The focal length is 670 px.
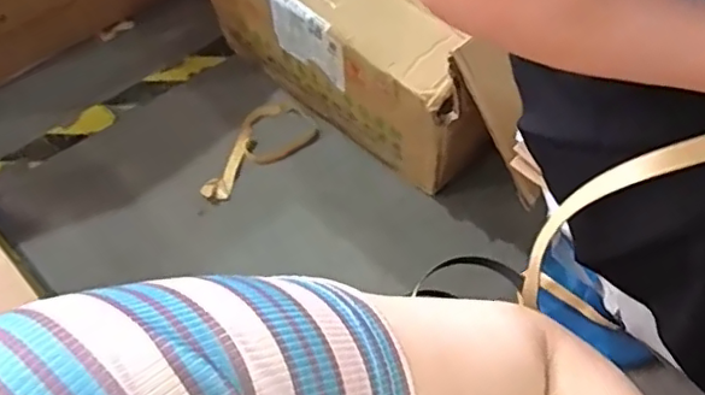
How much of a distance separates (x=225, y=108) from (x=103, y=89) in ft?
0.71

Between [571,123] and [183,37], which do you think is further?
[183,37]

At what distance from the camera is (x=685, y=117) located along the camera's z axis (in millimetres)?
413

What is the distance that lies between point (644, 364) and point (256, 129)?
63.2 centimetres

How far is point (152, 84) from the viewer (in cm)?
109.5

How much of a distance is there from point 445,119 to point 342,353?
0.60 m

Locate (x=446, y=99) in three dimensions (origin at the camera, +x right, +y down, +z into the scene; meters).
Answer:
(0.111, -0.116, 0.778)

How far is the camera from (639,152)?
0.43 meters

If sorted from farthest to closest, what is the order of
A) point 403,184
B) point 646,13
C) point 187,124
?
point 187,124 > point 403,184 > point 646,13

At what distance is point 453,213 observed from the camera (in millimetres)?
911

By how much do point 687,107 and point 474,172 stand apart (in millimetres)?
545

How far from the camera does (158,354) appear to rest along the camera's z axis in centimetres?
17.2

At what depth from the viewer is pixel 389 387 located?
0.716ft

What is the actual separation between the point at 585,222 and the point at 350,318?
294 mm

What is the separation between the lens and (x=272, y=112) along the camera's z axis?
103.7 cm

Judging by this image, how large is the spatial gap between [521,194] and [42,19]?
763 mm

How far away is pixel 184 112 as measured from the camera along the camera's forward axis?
1.08m

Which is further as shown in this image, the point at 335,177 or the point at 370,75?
the point at 335,177

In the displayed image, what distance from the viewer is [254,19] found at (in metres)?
0.95

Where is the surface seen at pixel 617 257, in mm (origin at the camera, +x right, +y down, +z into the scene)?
(191, 43, 463)

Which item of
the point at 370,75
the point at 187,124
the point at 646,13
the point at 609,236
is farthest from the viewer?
the point at 187,124

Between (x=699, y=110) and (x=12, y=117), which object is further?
(x=12, y=117)

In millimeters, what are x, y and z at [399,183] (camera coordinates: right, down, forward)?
(70, -20, 967)
